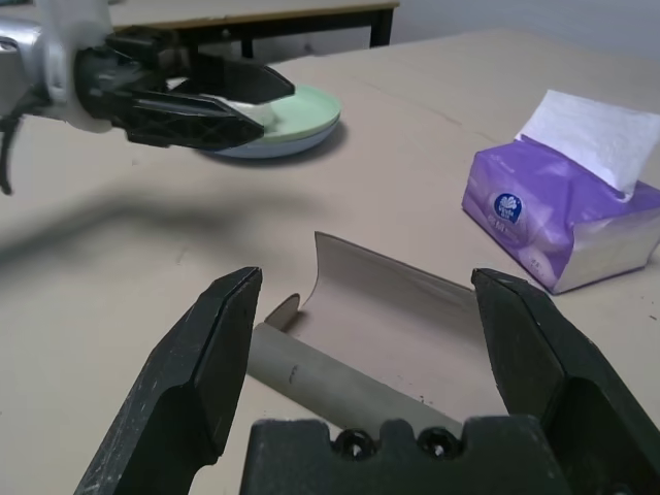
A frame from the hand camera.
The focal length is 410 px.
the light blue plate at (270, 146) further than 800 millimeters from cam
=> Nope
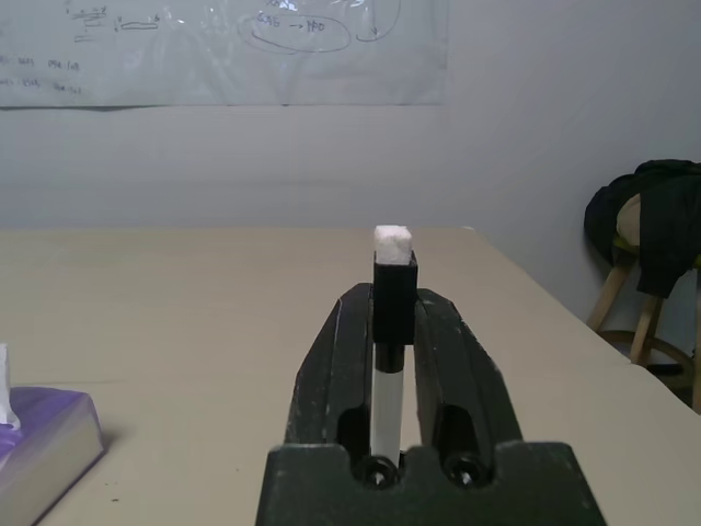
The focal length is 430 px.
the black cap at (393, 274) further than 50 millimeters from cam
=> Yep
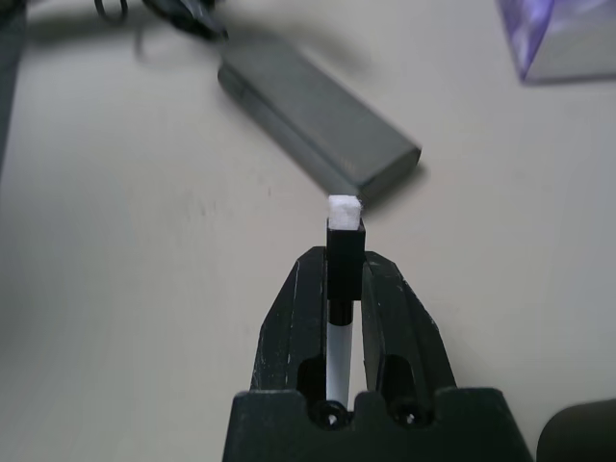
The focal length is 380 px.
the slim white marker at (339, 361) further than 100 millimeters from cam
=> Yep
